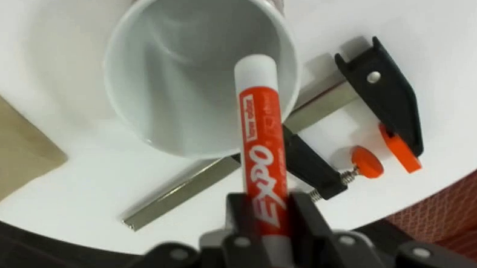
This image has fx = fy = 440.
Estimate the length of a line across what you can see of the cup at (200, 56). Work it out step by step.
Actual span ≈ 8.0 cm
Opposite edges: (105, 56), (297, 56)
Span in pixels = 297 - 105 = 192 px
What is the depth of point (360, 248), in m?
0.124
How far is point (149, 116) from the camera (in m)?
0.221
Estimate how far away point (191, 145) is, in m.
0.222
